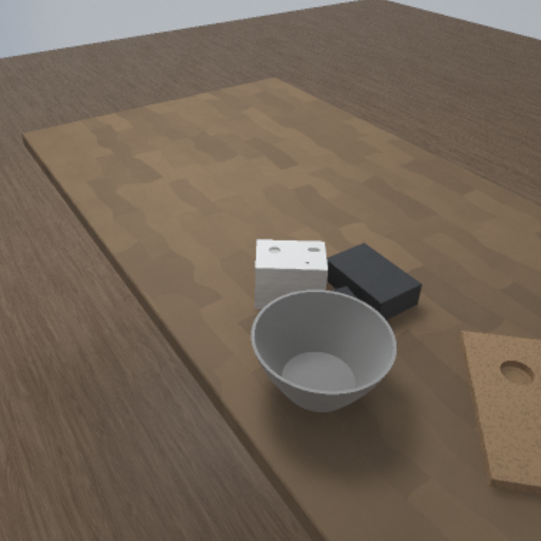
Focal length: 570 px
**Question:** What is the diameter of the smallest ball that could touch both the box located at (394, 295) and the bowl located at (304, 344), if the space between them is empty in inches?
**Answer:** 2.3

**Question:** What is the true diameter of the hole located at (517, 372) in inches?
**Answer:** 1.4

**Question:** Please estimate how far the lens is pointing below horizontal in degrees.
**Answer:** 38

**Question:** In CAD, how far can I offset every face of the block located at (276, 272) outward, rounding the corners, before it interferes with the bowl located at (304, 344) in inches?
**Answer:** 1.6

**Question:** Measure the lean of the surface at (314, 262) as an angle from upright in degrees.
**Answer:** 88

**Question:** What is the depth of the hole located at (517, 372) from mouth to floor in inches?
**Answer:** 0.4

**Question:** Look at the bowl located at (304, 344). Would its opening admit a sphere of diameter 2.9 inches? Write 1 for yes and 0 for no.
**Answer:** 1

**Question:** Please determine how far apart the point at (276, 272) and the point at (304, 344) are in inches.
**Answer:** 3.7

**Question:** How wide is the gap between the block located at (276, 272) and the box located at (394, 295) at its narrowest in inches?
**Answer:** 0.3

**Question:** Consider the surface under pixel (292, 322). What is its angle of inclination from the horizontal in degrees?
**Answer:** 63

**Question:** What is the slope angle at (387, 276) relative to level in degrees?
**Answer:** 0

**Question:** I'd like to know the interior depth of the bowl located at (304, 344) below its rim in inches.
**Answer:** 2.6

